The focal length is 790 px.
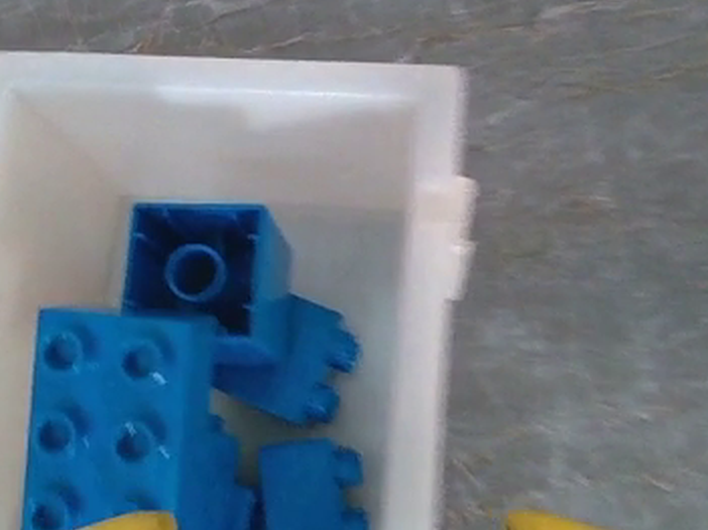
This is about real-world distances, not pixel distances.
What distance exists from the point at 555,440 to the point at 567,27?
0.14 m

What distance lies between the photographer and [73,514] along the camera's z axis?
152 mm

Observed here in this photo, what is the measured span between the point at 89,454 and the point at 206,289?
0.04 meters

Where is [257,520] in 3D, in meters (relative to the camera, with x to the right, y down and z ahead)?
(-0.027, 0.071, 0.218)

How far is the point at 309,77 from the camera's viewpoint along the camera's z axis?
0.18m

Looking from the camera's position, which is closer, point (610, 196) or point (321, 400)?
point (321, 400)

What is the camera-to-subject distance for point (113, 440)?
0.15 m

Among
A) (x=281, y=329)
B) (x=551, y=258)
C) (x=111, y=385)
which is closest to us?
(x=111, y=385)

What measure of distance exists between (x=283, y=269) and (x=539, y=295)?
3.51 inches

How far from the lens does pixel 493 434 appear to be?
23.5 cm

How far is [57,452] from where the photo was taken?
15.3 cm

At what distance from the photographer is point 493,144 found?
260 mm

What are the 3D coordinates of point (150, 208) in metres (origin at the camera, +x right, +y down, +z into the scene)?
(-0.047, -0.013, 0.180)

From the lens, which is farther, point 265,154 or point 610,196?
point 610,196

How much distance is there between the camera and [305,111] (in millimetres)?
188

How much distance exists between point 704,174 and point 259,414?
0.16m

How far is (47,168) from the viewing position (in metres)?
0.21
